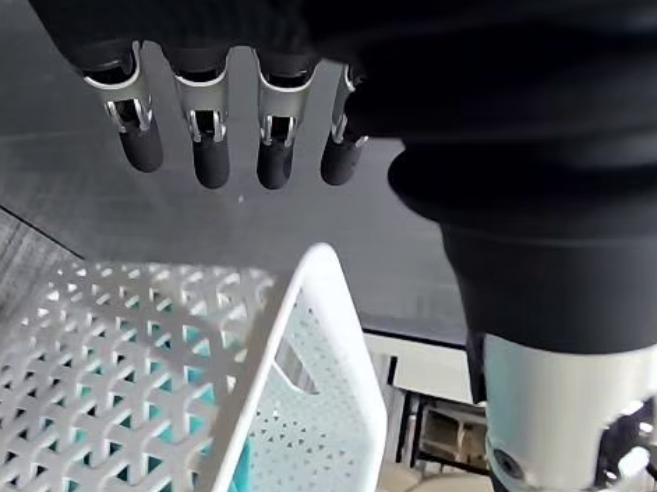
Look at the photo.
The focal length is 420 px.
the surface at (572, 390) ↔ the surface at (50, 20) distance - 11.6 centimeters
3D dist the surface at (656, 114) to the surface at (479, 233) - 2.5 centimeters
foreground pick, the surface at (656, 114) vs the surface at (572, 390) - the surface at (656, 114)
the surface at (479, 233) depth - 6.6 centimeters
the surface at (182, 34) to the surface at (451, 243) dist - 5.7 centimeters
